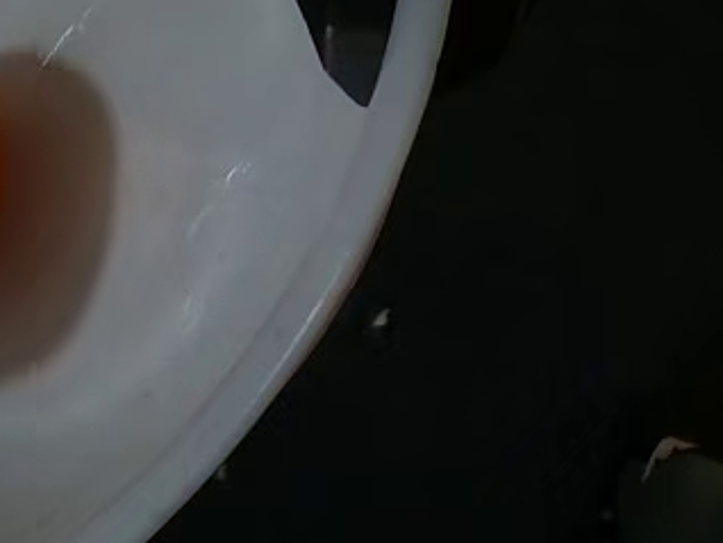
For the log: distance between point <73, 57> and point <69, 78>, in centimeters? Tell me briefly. Looks like 0.4 cm.
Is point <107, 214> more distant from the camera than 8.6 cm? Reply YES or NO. YES
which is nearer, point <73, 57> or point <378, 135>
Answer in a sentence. I'd say point <378, 135>.
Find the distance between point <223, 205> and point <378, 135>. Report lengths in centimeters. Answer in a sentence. I get 5.8 cm.
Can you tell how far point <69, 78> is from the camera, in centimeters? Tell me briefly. 14.4 cm or so.
